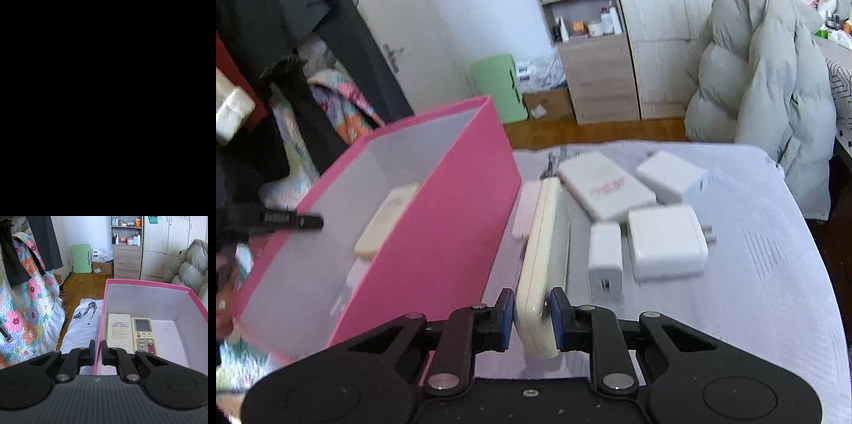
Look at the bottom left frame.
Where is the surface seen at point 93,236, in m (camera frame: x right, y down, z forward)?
(-0.160, -1.487, 1.724)

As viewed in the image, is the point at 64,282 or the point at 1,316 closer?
the point at 1,316

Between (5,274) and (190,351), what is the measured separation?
0.91 metres

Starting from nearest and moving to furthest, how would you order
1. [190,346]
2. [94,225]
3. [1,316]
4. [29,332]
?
[190,346], [1,316], [29,332], [94,225]

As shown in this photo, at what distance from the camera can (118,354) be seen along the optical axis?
0.09 meters

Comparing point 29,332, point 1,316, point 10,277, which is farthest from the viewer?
point 29,332

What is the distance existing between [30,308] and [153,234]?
1845mm

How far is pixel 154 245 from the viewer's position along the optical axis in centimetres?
143.8

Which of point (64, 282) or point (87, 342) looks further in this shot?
point (64, 282)

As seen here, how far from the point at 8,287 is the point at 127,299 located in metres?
0.67

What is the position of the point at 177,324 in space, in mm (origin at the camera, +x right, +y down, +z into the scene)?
(201, 14, 282)

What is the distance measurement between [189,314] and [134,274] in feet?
6.07

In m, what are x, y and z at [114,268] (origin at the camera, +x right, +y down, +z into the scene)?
(0.191, -0.869, 1.872)

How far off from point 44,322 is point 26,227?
80.7 centimetres

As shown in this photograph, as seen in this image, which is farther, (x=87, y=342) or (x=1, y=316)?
(x=1, y=316)

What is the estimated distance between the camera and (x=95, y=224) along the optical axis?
155.3 centimetres

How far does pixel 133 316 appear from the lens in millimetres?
288

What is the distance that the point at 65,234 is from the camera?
5.519 ft

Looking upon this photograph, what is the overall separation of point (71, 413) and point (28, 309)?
35.93 inches

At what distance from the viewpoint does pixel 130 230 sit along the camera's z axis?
1.48 m

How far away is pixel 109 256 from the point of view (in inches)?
73.02

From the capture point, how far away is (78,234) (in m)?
1.73

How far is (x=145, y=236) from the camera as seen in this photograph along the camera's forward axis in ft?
4.50
